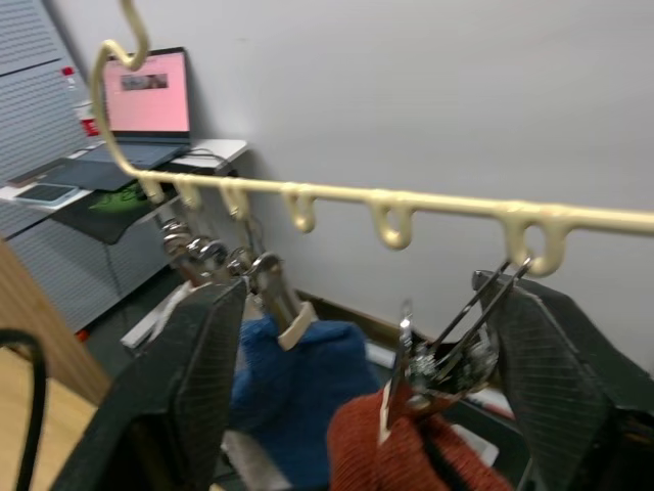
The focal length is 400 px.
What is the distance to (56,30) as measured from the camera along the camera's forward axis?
3.716 ft

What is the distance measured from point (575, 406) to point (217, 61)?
0.995 metres

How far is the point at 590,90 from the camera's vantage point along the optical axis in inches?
21.18

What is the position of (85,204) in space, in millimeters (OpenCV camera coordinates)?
(-544, -89, 887)

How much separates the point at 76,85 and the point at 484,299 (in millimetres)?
1434

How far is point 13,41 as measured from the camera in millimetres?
1049

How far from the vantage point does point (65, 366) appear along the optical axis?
41.2cm

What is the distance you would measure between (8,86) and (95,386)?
105.7 centimetres

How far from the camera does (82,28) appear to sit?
1.127 m

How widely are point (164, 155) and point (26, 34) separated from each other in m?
0.541

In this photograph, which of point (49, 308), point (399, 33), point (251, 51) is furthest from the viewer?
point (251, 51)

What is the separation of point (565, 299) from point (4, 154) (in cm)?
140.9

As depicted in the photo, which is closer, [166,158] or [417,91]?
[417,91]

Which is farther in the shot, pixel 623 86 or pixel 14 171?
pixel 14 171

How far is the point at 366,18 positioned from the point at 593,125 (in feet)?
1.286

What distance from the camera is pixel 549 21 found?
1.707ft

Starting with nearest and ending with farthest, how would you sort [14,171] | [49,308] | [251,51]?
1. [49,308]
2. [251,51]
3. [14,171]

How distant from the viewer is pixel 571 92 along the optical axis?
55.2 centimetres

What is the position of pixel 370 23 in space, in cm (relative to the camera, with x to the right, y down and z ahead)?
(7.5, -37.1, 66.1)

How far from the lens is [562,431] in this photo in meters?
0.070

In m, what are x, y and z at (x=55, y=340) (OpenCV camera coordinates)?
(-0.276, 0.099, 0.400)

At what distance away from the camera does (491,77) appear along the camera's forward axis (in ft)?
1.971

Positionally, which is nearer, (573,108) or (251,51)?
(573,108)
